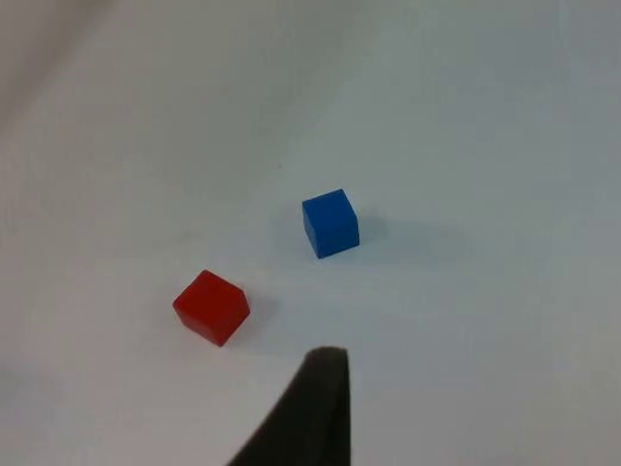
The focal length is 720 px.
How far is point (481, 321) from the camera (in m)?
0.440
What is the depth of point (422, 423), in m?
0.400
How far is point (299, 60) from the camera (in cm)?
60.4
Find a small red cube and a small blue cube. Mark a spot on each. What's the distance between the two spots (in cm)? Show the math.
Small red cube: at (212, 308), depth ≈ 42.1 cm
Small blue cube: at (331, 224), depth ≈ 45.5 cm
Gap across the image ≈ 8.2 cm
Depth gap = 45.5 − 42.1 = 3.4 cm
Total distance = √(gap across the image² + depth gap²) = √(8.2² + 3.4²) = 8.9 cm
